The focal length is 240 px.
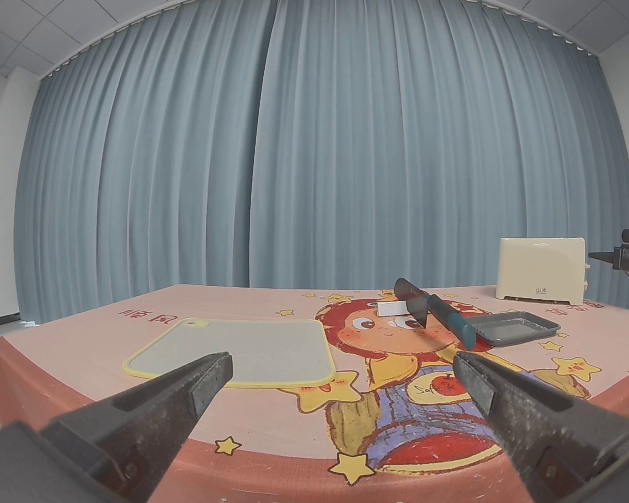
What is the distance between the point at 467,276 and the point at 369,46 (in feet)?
4.900

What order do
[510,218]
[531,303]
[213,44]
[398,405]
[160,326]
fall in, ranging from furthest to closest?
[213,44], [510,218], [531,303], [160,326], [398,405]

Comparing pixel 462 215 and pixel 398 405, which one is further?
pixel 462 215

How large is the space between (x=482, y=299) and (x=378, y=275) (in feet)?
2.215

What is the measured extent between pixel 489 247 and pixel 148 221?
2013 mm

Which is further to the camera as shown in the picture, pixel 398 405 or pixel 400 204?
pixel 400 204

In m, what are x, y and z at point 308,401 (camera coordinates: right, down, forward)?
(-0.008, 0.142, 0.201)

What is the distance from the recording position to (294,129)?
3.791ft

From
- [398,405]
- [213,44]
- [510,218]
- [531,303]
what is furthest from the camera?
[213,44]

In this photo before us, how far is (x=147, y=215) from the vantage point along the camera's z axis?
4.215 ft

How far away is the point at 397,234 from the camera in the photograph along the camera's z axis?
115.4 cm

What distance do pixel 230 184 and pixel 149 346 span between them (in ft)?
3.426

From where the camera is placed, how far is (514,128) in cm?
105.2

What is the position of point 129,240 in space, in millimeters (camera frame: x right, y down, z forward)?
(-1190, -58, 1301)

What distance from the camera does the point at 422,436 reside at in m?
0.144

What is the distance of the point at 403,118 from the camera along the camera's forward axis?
1.111 meters

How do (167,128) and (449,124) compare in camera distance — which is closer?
(449,124)

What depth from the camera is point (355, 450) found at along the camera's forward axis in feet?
0.457

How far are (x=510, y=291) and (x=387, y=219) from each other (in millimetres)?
750

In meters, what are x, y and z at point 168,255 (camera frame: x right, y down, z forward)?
(-0.867, 0.031, 1.285)

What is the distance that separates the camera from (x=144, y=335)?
12.67 inches

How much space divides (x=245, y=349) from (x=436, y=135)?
1346 millimetres

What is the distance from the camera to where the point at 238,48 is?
1.181 m
